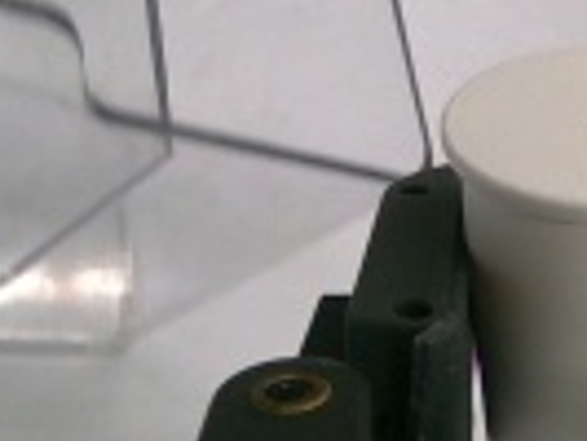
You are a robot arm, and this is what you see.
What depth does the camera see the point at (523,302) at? 8.5 centimeters
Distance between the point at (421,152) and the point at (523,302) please 6.7 centimeters
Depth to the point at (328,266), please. 25.1 centimeters
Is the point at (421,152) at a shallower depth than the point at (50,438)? yes
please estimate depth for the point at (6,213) 13.6 centimeters
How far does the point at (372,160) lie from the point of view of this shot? 15.6 centimeters
